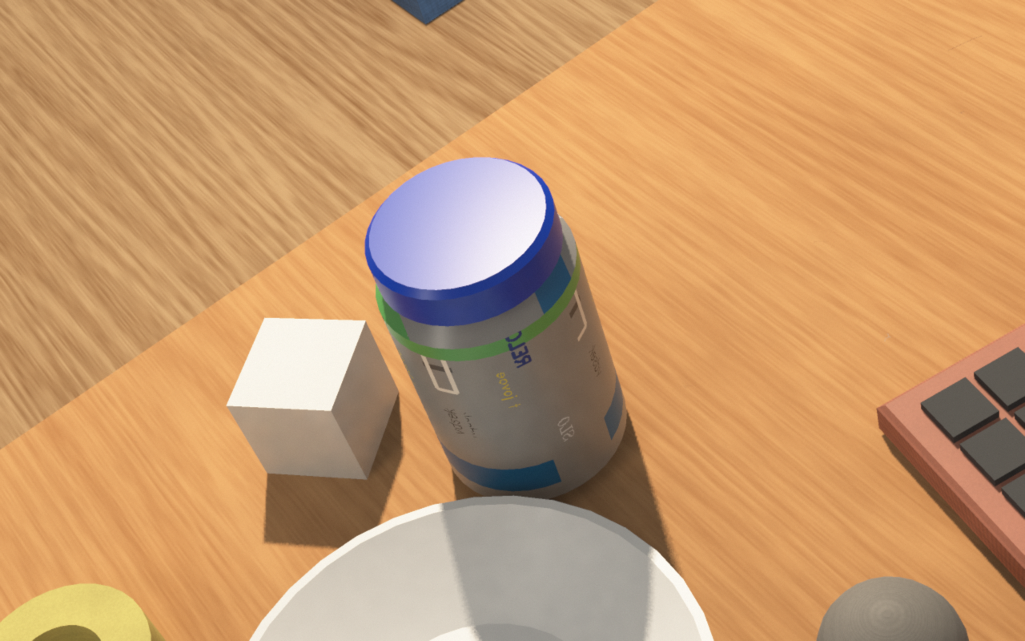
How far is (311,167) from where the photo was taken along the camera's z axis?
200.5 centimetres

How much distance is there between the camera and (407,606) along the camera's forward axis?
488mm

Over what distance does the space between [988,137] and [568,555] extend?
0.728ft

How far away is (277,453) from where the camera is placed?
539 mm

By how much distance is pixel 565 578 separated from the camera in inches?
18.81

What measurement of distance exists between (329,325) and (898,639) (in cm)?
21.7

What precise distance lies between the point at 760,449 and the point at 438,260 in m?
0.13

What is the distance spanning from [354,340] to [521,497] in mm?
83

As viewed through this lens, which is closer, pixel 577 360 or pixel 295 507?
pixel 577 360

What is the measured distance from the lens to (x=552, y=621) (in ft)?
1.57

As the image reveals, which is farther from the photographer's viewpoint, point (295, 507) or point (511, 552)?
point (295, 507)

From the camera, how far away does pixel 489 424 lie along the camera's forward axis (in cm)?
47.9

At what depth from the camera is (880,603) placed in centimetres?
41.7

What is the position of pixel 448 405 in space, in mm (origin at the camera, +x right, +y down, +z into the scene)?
(-19, 25, 479)

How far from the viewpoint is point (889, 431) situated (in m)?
0.49

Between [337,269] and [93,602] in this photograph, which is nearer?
[93,602]

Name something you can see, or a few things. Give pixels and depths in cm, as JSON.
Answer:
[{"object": "jar", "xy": [497, 327], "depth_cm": 45.2}]

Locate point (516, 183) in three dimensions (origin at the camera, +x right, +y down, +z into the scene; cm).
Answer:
(0.1, -3.9, 46.3)
